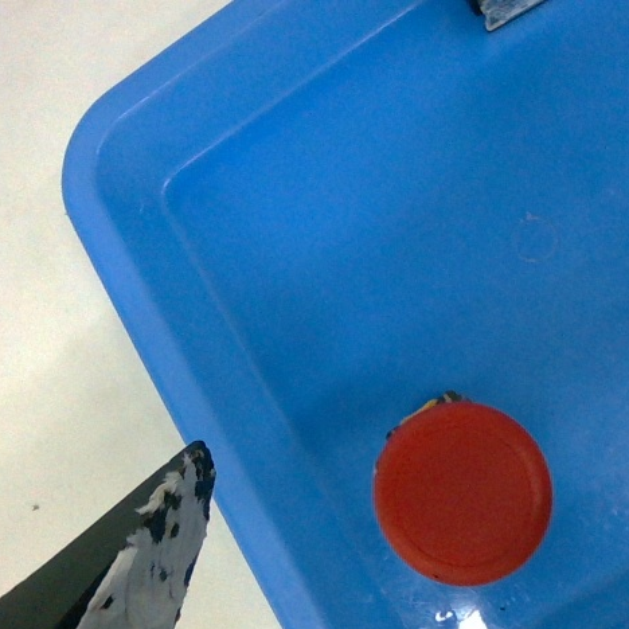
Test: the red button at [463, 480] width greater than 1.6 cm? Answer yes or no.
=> yes
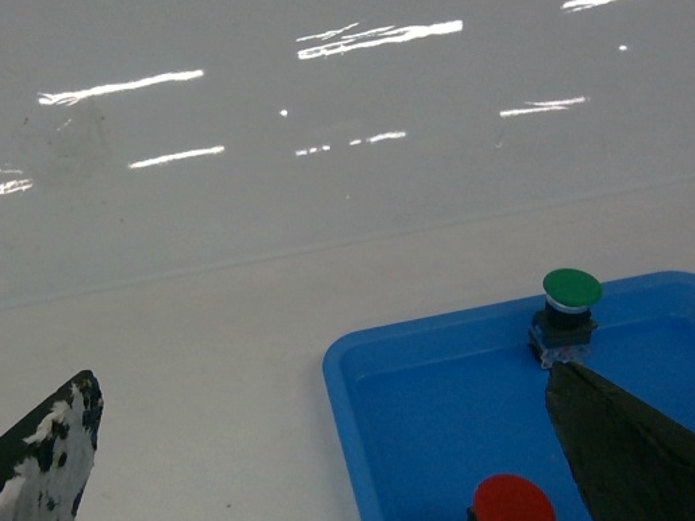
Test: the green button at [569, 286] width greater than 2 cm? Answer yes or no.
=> yes
